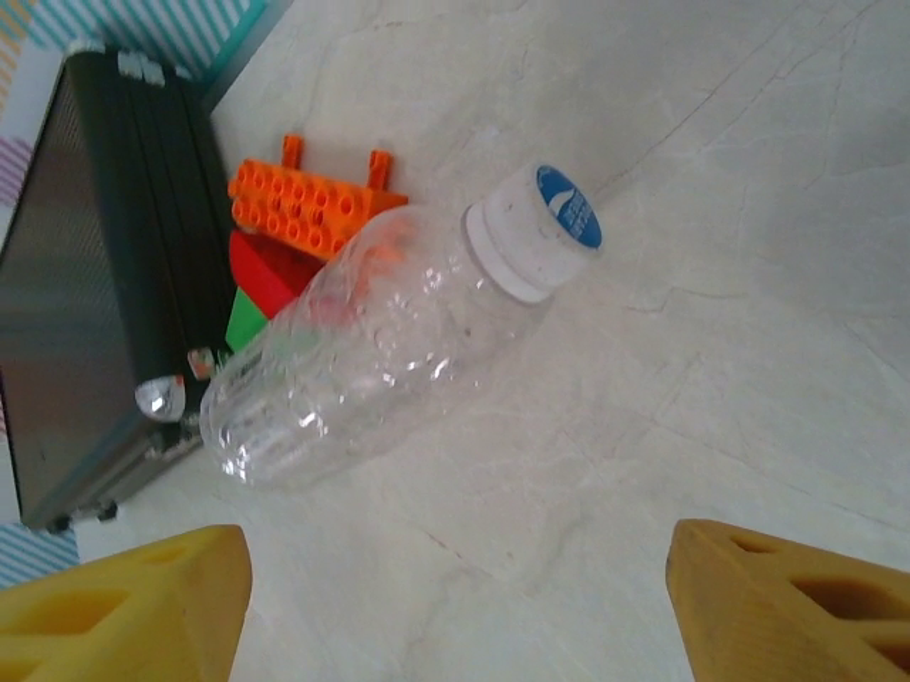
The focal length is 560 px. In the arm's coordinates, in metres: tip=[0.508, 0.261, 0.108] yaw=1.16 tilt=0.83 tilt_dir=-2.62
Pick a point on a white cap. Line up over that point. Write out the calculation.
White cap: at (535, 228)
Going straight down, the gripper lands at: (661, 461)
Error right in the picture ~ -0.012 m
Error up in the picture ~ 0.062 m
Picture right, in the arm's axes = (cos(yaw), sin(yaw)) = (cos(1.16), sin(1.16)) = (0.399, 0.917)
Picture up, in the arm's axes = (-sin(yaw), cos(yaw)) = (-0.917, 0.399)
Move = error right * picture right + error up * picture up = -0.012 * (0.399, 0.917) + 0.062 * (-0.917, 0.399) = (-0.062, 0.014) m
Target = tip + move = (0.508, 0.261) + (-0.062, 0.014) = (0.446, 0.275) m
Distance to move = sqrt((-0.062)**2 + 0.014**2) = 0.064 m
Lined up before moving (within 0.02 m)? 0.064 >= 0.02, so no
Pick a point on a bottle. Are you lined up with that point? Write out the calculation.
Bottle: at (390, 337)
Going straight down, the gripper lands at: (661, 461)
Error right in the picture ~ -0.051 m
Error up in the picture ~ 0.036 m
Picture right, in the arm's axes = (cos(yaw), sin(yaw)) = (cos(1.16), sin(1.16)) = (0.399, 0.917)
Picture up, in the arm's axes = (-sin(yaw), cos(yaw)) = (-0.917, 0.399)
Move = error right * picture right + error up * picture up = -0.051 * (0.399, 0.917) + 0.036 * (-0.917, 0.399) = (-0.053, -0.032) m
Target = tip + move = (0.508, 0.261) + (-0.053, -0.032) = (0.455, 0.229) m
Distance to move = sqrt((-0.053)**2 + (-0.032)**2) = 0.062 m
Lined up (within 0.02 m)? 0.062 >= 0.02, so no
